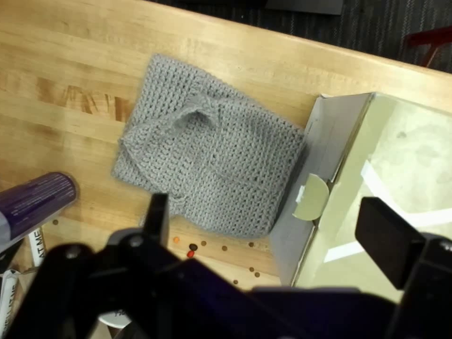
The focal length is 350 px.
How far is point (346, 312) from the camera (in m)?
0.09
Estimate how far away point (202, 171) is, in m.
0.37
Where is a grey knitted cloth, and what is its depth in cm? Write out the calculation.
Location: (205, 150)
Opposite edges: (129, 118), (287, 185)
Apparent size = √((287 - 129)² + (185 - 118)²) = 172 px
Real size ≈ 18.3 cm
Depth = focal length · real size / apparent size = 350 · 18.3 / 172 = 37.2 cm
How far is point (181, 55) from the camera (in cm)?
36.8
